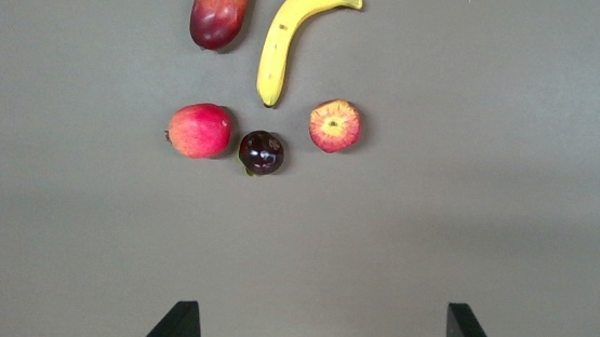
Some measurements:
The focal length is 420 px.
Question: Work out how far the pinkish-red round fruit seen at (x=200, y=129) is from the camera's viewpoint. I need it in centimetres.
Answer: Approx. 53.4 cm

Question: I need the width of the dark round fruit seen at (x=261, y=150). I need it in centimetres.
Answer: Approx. 5.9 cm

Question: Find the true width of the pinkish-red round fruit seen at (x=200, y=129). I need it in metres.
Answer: Approx. 0.082 m

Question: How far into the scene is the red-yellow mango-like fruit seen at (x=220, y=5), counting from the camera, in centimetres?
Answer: Approx. 52.8 cm

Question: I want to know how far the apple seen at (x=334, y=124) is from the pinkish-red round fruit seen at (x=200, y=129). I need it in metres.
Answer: Approx. 0.172 m

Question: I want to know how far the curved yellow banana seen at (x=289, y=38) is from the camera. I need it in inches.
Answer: Approx. 21.7 in

